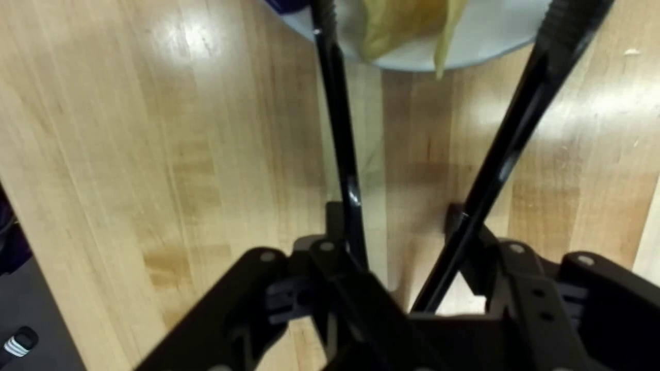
what is distance of the white plate @ 495,38 to the camera
I need it in mm.
112 mm.
what is distance of the spot at 432,210 to the camera
I need it in mm.
166 mm.
what is distance of the spot at 81,196 to the camera
I need it in mm.
193 mm.
what is distance of the spot at 223,293 to the camera
I need it in mm.
99 mm.
what is distance of the spot at 407,41 to the camera
I need it in mm.
117 mm.
what is distance of the spot at 234,124 to the camera
I need it in mm.
164 mm.
